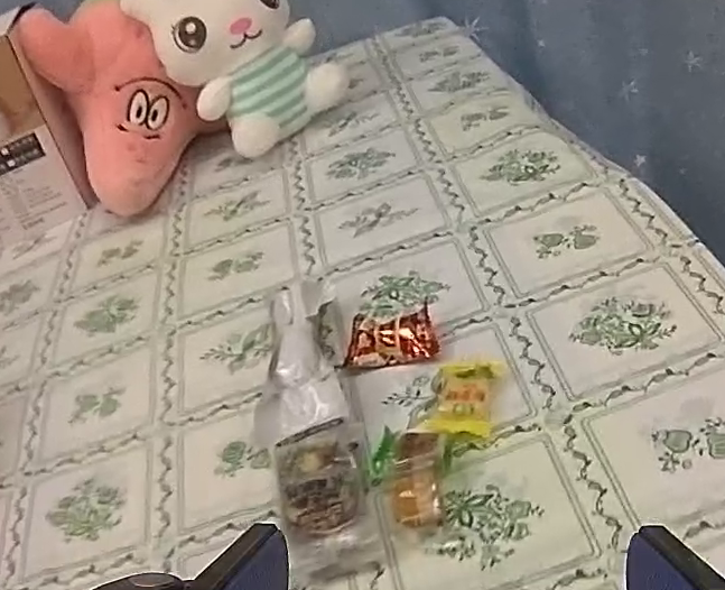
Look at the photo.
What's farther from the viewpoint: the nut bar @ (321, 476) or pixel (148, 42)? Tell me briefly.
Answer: Pixel (148, 42), it's more distant.
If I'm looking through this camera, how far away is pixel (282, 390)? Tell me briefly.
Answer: 432 mm from the camera.
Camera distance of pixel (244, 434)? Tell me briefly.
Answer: Maybe 442 mm.
